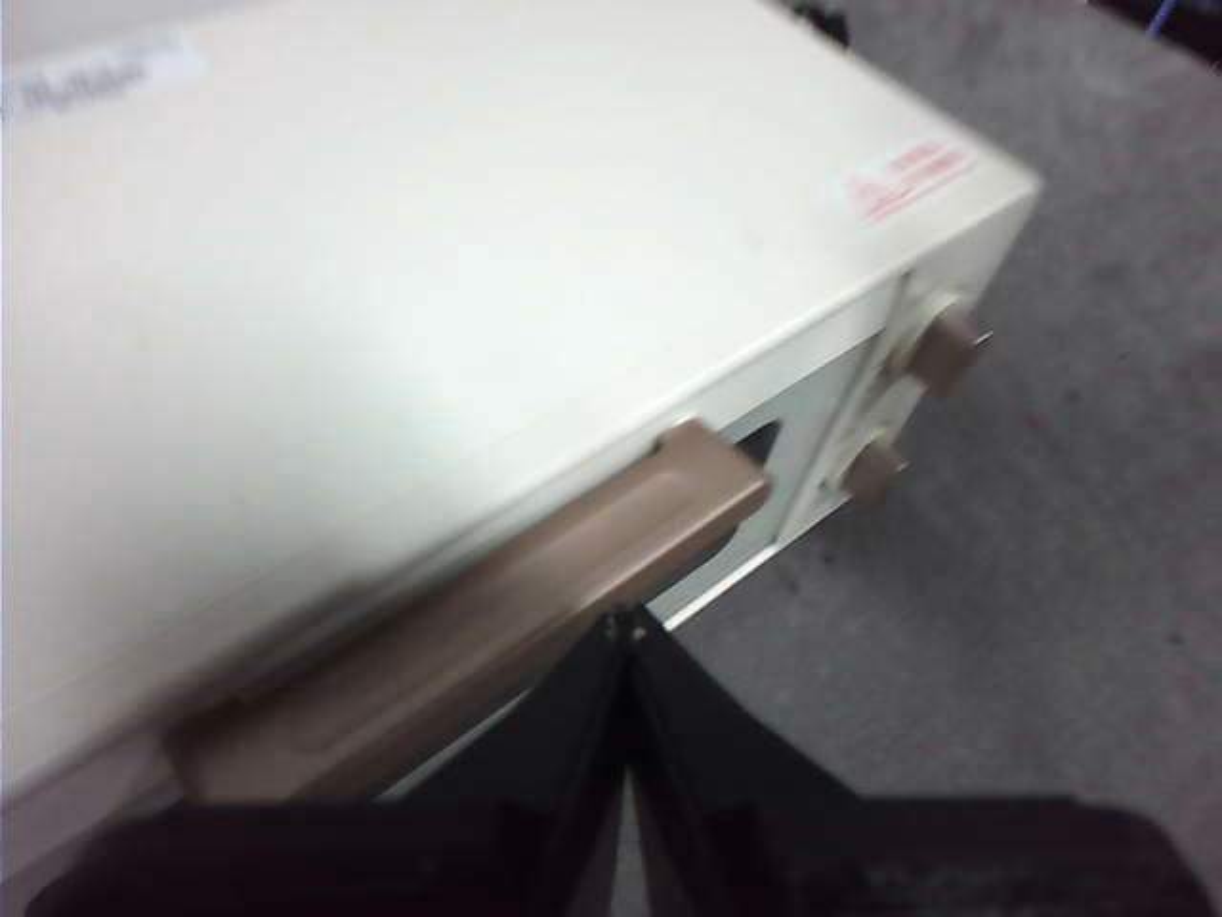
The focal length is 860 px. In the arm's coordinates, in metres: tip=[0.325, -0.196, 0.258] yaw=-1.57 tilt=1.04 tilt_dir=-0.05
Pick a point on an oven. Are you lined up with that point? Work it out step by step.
Oven: at (442, 287)
Where the gripper would land, going straight down: (615, 769)
Gap right in the picture ≈ -0.045 m
Gap up in the picture ≈ 0.119 m
Picture right, in the arm's axes = (cos(yaw), sin(yaw)) = (cos(-1.57), sin(-1.57)) = (0.001, -1.000)
Picture up, in the arm's axes = (-sin(yaw), cos(yaw)) = (1.000, 0.001)
Move = gap right * picture right + gap up * picture up = -0.045 * (0.001, -1.000) + 0.119 * (1.000, 0.001) = (0.119, 0.045) m
New position = tip + move = (0.325, -0.196) + (0.119, 0.045) = (0.444, -0.151) m
Length of the move = sqrt(0.119^2 + 0.045^2) = 0.127 m
Lined up (within 0.02 m)? 0.127 >= 0.02, so no
